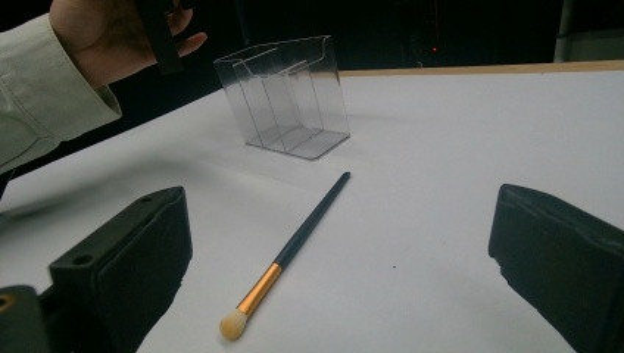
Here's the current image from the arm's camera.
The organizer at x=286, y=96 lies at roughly 28.3cm from the camera.
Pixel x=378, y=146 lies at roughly 30.2cm from the camera.
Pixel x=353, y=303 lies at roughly 16.3cm from the camera.
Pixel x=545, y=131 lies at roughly 25.7cm from the camera.
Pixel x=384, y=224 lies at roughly 20.9cm from the camera.
